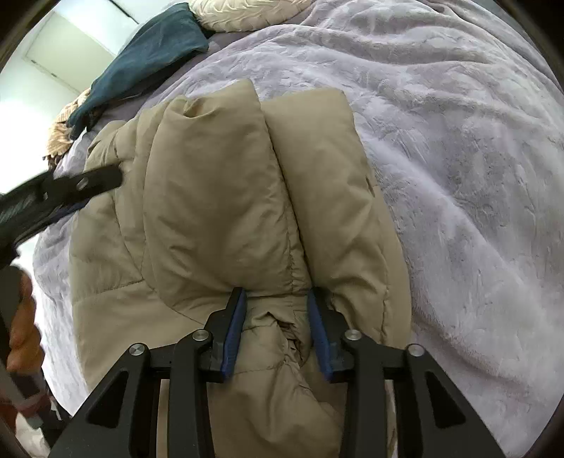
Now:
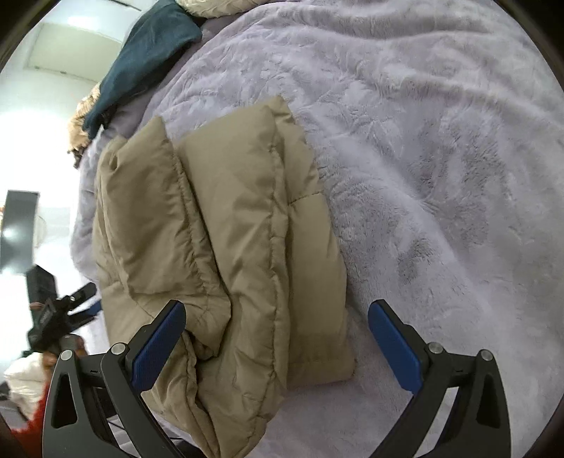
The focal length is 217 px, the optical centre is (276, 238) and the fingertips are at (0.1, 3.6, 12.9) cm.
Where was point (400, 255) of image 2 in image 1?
[449, 241]
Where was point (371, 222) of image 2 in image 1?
[419, 213]
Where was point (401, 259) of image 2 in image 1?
[450, 244]
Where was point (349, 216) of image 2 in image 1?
[396, 209]
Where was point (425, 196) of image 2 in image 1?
[453, 192]
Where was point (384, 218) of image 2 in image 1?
[430, 208]
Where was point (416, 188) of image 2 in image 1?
[445, 185]
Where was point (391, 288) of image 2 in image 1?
[444, 275]
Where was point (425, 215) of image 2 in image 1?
[459, 207]
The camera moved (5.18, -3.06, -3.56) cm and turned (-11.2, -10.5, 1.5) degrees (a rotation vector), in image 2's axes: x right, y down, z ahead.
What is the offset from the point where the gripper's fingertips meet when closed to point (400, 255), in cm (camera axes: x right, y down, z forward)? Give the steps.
Match in image 1: (449, 241)
Lens distortion: too large to triangulate
Estimated depth ≈ 11.9 cm
Right of the camera ≈ 7.8 cm
Down from the camera ≈ 1.0 cm
From the fingertips = (right, down, depth) - fingertips = (7.8, 1.0, 11.9) - (0.1, 3.6, 12.9) = (7.7, -2.6, -1.0) cm
Between the fingers? no
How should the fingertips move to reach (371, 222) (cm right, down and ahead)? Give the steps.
Match in image 1: (419, 213)
Lens distortion: too large to triangulate
Estimated depth ≈ 13.3 cm
Right of the camera ≈ 6.3 cm
Down from the camera ≈ -1.1 cm
From the fingertips = (right, down, depth) - fingertips = (6.3, -1.1, 13.3) - (0.1, 3.6, 12.9) = (6.2, -4.7, 0.4) cm
Between the fingers? no
